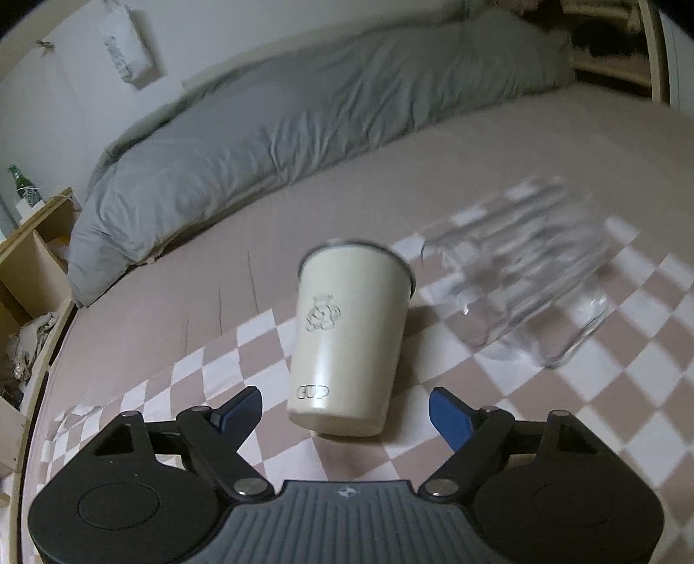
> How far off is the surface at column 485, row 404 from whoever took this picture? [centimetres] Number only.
18.1
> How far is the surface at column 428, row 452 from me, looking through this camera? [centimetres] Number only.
17.3
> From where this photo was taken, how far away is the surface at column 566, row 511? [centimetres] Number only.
4.4
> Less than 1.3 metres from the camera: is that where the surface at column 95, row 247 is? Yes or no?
Yes
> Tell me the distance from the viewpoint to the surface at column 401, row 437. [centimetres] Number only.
18.6
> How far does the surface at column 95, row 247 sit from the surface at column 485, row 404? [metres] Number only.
0.897
